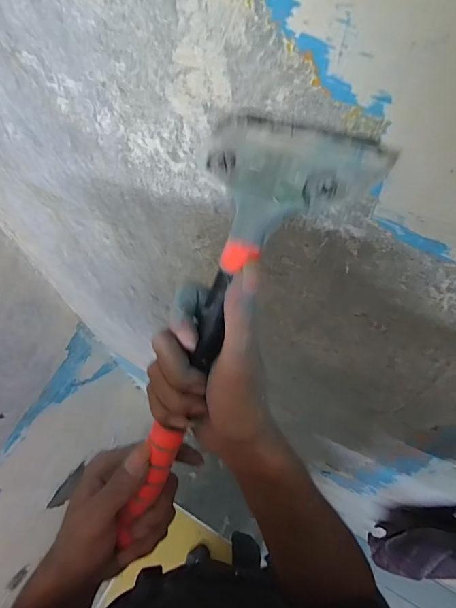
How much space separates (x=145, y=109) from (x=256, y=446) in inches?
9.27

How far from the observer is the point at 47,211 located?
1.839 feet

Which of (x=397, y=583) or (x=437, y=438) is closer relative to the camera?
(x=437, y=438)

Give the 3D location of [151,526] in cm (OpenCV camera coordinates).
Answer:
(-5.6, 16.4, 30.6)

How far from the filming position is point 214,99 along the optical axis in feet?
0.797

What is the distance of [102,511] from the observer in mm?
289

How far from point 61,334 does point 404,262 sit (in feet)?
3.036

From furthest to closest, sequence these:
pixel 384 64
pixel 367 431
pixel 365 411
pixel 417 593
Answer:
1. pixel 417 593
2. pixel 367 431
3. pixel 365 411
4. pixel 384 64

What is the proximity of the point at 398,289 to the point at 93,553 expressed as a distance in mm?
287

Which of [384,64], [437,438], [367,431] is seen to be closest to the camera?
[384,64]

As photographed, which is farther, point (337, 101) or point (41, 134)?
point (41, 134)

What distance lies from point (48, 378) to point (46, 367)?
4.0cm

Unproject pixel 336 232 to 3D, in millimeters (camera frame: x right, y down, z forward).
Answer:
(74, -49, 283)

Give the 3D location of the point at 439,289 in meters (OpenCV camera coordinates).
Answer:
(0.139, -0.010, 0.273)

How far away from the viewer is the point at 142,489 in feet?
0.965

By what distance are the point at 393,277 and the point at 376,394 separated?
22.0 centimetres

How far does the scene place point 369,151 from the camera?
0.209m

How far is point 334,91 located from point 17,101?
296mm

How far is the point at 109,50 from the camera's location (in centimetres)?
25.5

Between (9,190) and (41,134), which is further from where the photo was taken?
(9,190)

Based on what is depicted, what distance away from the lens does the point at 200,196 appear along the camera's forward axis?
0.333 metres

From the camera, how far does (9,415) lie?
0.978 metres

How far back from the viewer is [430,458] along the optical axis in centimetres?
55.4
